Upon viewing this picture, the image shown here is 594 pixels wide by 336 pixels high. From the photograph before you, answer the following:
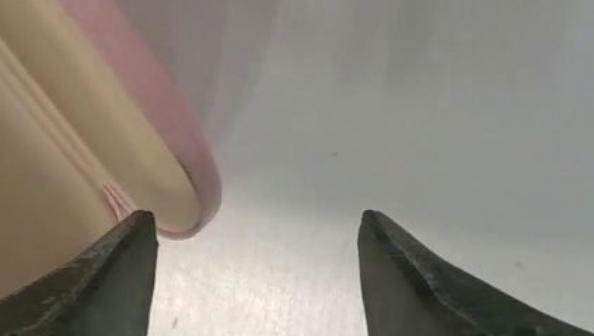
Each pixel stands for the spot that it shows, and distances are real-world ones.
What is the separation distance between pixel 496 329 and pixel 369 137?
0.345 ft

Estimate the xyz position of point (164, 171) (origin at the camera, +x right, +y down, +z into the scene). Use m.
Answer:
(-0.034, 0.001, 0.152)

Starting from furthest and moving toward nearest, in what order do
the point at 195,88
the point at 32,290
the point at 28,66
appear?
the point at 195,88 → the point at 28,66 → the point at 32,290

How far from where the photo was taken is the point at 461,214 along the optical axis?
0.184 meters

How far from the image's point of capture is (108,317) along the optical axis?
0.097 meters

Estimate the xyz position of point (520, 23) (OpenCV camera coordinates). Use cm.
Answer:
(6.3, -4.1, 17.2)

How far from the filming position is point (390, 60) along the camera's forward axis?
17.6 cm

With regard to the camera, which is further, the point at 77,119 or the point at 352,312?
the point at 352,312

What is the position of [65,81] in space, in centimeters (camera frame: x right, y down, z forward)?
(-6.0, -2.2, 15.1)

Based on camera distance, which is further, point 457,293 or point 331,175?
point 331,175

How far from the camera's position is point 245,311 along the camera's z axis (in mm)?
195

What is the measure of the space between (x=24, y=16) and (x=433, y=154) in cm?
11.9

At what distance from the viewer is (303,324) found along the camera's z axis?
194 mm

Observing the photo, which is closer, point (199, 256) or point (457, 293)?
point (457, 293)

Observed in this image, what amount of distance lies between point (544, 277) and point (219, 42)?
0.121m

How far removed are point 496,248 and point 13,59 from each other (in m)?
0.149

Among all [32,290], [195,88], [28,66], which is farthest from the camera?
[195,88]

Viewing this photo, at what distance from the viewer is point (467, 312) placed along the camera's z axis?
0.286 ft

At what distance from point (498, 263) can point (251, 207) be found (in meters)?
0.077

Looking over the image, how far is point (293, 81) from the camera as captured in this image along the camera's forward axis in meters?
0.179

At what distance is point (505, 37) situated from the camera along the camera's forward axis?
173 mm

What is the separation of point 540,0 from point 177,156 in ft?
0.359

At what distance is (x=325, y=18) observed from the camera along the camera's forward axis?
6.88 inches
